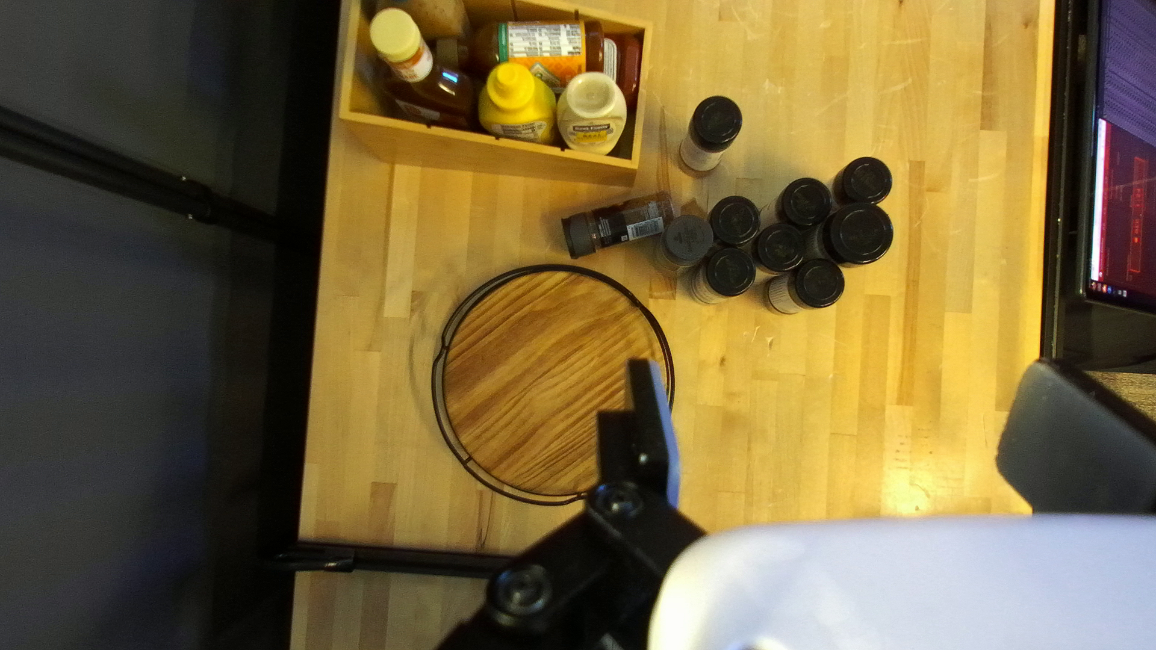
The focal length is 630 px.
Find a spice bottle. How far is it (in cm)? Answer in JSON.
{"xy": [632, 219], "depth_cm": 63.2}
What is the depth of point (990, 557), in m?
0.075
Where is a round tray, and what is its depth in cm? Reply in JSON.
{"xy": [543, 333], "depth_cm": 64.7}
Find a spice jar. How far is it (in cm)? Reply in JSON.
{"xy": [804, 289], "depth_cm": 56.4}
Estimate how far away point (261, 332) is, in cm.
84.5
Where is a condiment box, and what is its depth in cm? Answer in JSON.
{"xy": [407, 143], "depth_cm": 60.6}
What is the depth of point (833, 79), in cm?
67.3
